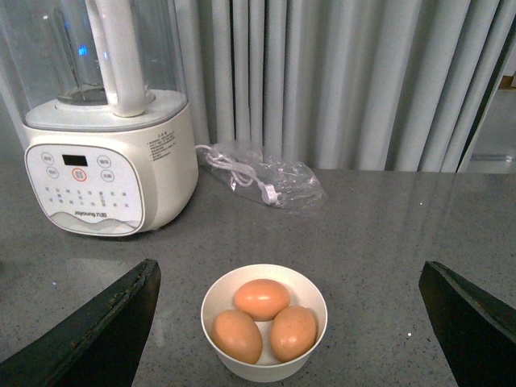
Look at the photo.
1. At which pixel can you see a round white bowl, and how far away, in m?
<310, 294>, 0.324 metres
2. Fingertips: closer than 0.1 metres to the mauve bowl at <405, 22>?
No mauve bowl in this image.
